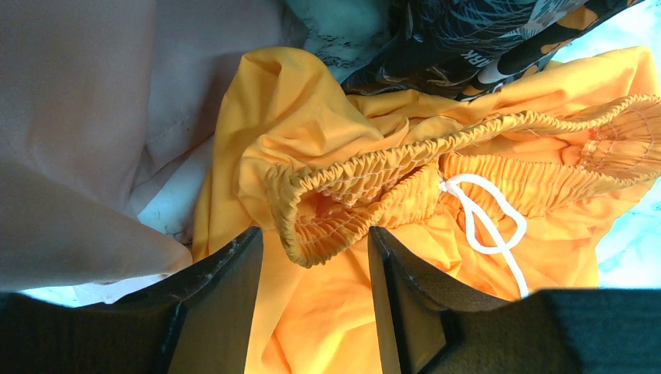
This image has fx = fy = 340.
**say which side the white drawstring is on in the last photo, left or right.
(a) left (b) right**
(b) right

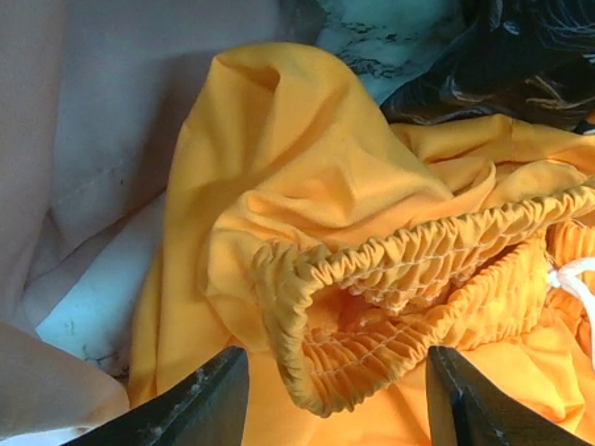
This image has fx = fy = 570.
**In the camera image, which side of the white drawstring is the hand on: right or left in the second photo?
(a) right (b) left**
(b) left

